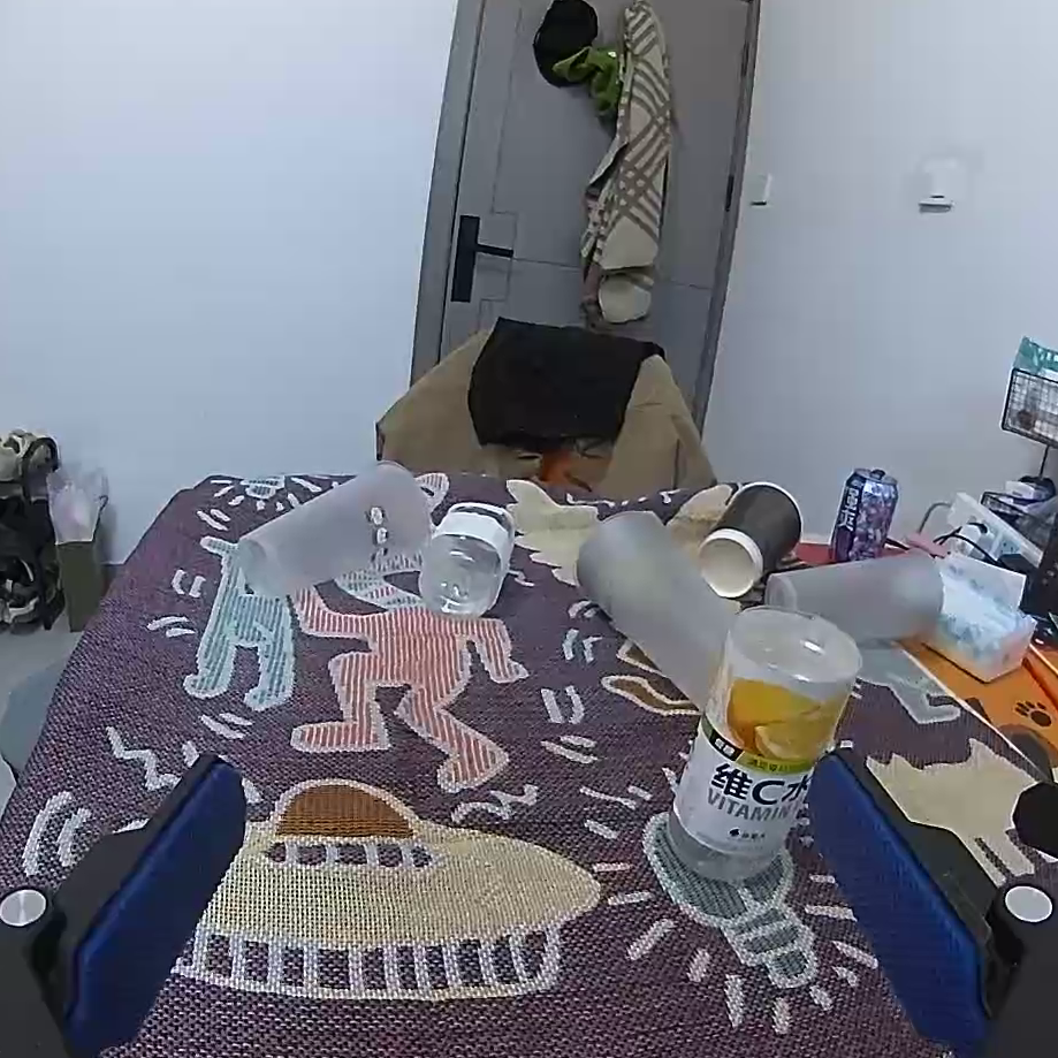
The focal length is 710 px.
Suppose a robot must pull the bottle @ (783, 687), not push it, so it ends up further off-centre in the image. Which side of the bottle @ (783, 687) should the gripper hold, left or right?

right

If a laser pointer's dot moved from the bottle @ (783, 687) to the frosted cup @ (373, 516) on a screen displaying this picture, would it travel right or left?

left

Suppose the planner flips the frame vertically. Which side, right or left, holds the black paper cup @ (763, 526)?

right

Seen from the camera, does reaching the frosted cup @ (373, 516) from its left put the hand between the black paper cup @ (763, 526) and the frosted cup @ (373, 516)?

no

